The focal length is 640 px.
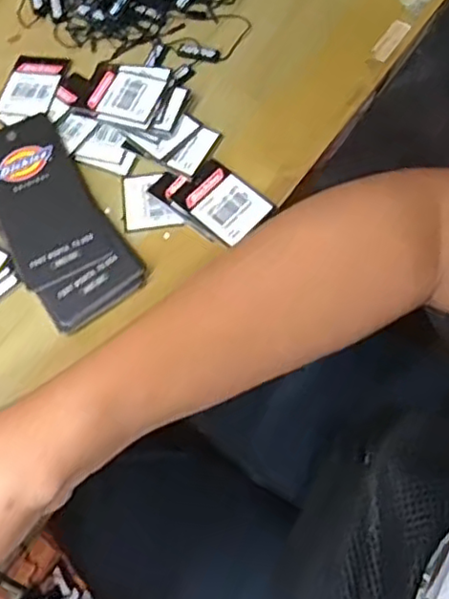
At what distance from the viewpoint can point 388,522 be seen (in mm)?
390

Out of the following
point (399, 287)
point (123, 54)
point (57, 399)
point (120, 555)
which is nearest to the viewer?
point (57, 399)

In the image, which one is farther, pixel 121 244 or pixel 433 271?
pixel 121 244

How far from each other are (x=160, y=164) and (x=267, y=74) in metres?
0.096

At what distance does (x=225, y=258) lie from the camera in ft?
0.876

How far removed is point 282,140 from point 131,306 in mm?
137

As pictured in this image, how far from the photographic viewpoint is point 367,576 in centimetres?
38.8

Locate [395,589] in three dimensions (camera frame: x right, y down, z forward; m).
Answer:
(0.094, 0.157, 0.381)

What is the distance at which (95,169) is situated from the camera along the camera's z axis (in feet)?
1.232

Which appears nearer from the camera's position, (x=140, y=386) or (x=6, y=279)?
(x=140, y=386)

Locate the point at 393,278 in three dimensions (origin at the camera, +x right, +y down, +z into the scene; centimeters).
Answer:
(7.6, -1.1, 29.1)

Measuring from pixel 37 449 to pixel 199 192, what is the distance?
18.7 cm

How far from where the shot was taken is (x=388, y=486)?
394 mm

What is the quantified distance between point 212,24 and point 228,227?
0.515 feet

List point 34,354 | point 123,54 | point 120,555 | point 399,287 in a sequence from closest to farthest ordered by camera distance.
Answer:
point 399,287 < point 34,354 < point 123,54 < point 120,555

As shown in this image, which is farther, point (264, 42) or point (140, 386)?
point (264, 42)

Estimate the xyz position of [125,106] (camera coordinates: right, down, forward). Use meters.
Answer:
(-0.060, -0.117, 0.373)

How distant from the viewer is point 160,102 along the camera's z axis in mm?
372

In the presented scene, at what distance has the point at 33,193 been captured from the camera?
361 millimetres

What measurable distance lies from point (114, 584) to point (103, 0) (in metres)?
0.423

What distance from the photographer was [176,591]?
0.496 metres

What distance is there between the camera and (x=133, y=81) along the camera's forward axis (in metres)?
0.380

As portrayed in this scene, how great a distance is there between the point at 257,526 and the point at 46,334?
0.796ft
